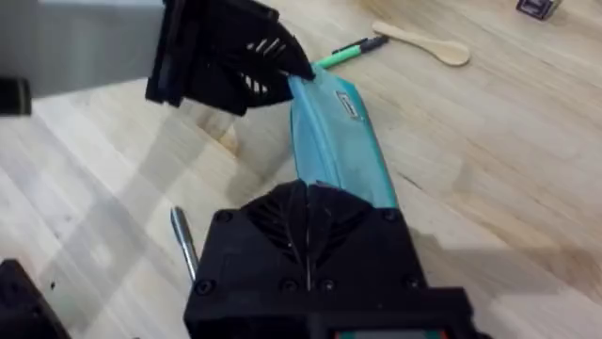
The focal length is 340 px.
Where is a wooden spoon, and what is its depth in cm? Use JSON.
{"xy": [452, 53], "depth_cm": 36.0}
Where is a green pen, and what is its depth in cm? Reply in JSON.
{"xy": [362, 46], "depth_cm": 38.5}
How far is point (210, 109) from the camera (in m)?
0.432
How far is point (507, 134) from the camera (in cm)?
33.0
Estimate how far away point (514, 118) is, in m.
0.332
